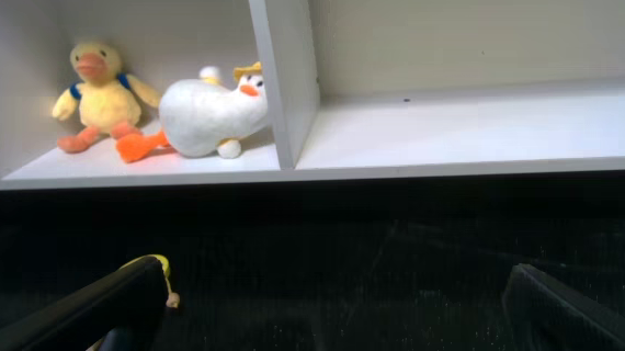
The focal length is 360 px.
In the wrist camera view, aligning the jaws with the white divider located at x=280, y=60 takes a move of 52 mm to the left and 1 mm up.
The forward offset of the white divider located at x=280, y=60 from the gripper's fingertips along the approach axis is 232 mm.
